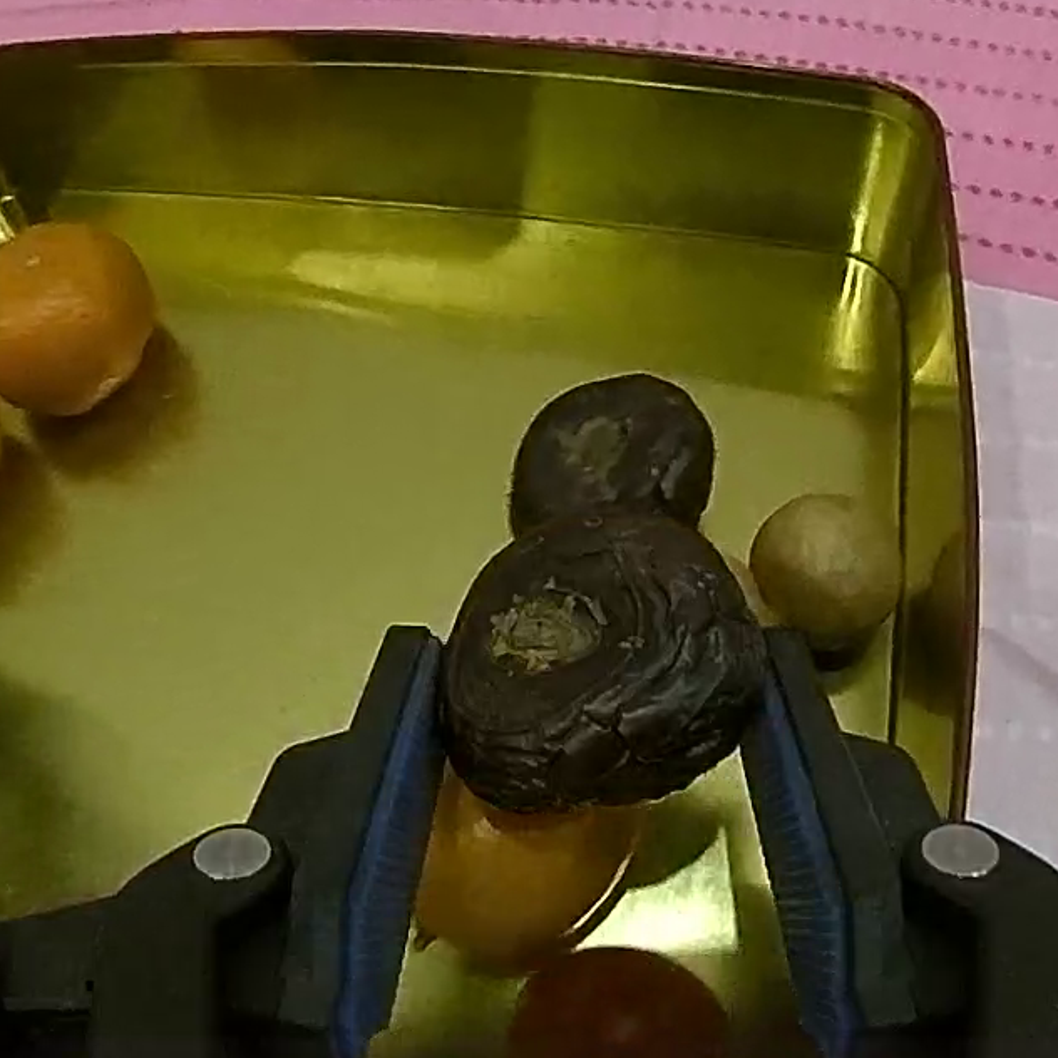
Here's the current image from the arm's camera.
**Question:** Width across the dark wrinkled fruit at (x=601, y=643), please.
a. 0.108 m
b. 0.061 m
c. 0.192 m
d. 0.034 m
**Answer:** d

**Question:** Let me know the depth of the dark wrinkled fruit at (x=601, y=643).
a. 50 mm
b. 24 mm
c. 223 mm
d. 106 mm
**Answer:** d

